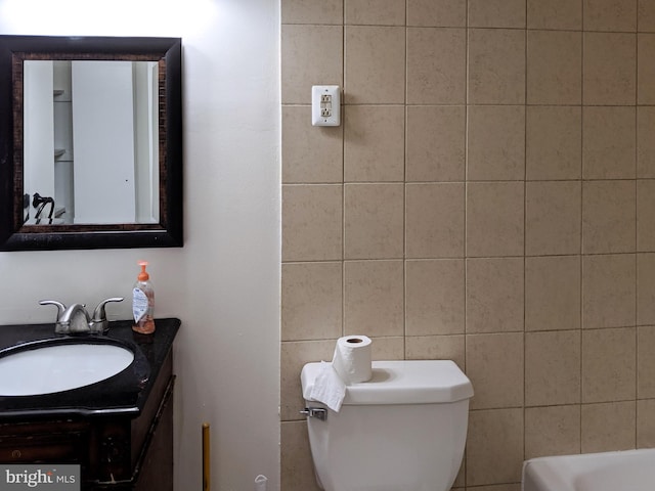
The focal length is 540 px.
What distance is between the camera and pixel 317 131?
5.21 feet

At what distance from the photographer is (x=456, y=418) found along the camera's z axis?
4.82 ft

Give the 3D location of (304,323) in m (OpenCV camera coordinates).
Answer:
(-0.07, 0.23, 1.62)

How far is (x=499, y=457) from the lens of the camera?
5.61 feet

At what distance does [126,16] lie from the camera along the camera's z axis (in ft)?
5.10

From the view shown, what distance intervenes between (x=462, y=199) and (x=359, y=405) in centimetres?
69

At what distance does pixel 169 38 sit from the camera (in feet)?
5.12

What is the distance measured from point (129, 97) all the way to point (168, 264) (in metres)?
0.50

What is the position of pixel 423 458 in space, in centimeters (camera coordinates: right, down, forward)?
(26, 57, 146)

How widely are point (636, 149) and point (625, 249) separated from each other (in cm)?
32

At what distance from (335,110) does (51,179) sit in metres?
0.84

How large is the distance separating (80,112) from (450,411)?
133 cm

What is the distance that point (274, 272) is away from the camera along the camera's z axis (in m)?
1.65

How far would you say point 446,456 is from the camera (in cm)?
147

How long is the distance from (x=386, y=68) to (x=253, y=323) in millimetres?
865

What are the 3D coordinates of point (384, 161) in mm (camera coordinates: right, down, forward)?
(170, -252, 1615)

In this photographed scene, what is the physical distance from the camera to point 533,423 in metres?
1.72

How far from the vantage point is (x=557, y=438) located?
1.73m
